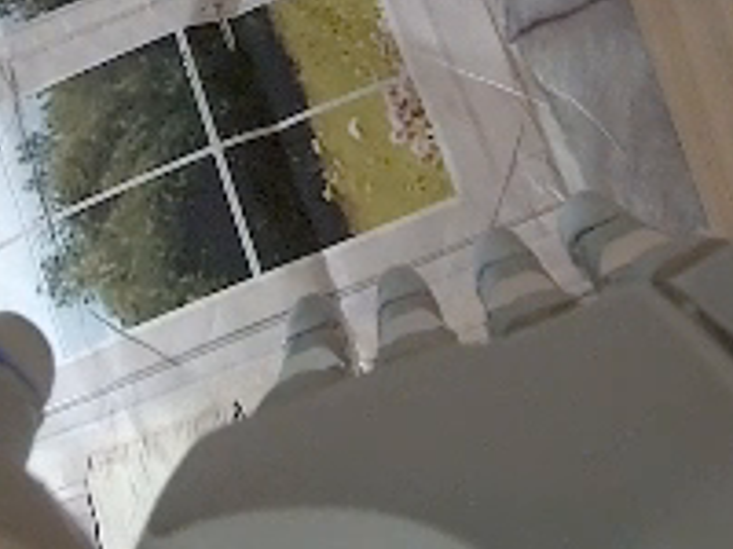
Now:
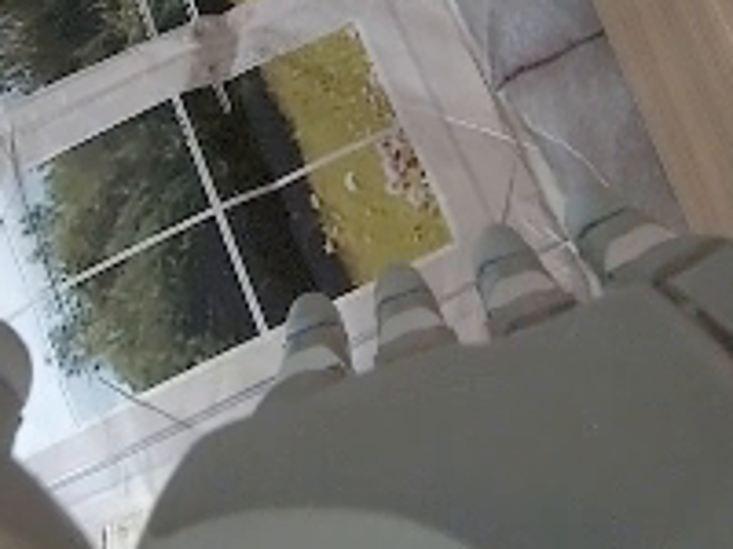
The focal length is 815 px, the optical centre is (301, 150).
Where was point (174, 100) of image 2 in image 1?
[176, 35]
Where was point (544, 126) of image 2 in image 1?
[556, 83]
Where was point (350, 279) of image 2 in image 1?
[347, 228]
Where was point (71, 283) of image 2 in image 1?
[65, 214]
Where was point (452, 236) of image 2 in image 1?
[455, 189]
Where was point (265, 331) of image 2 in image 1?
[259, 273]
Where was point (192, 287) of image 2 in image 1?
[186, 225]
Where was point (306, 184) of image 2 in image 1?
[308, 128]
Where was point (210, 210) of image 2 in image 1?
[209, 148]
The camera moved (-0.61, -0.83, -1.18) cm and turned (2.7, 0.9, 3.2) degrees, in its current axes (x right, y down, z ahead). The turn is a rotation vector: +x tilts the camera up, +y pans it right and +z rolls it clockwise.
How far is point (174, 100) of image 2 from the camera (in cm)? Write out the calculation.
In image 1: (176, 35)
Lens distortion: small, but non-square pixels can throw off triangulation
Depth: about 51.2 cm
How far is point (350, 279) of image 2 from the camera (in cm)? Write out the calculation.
In image 1: (347, 228)
Lens distortion: small, but non-square pixels can throw off triangulation
Depth: about 48.3 cm
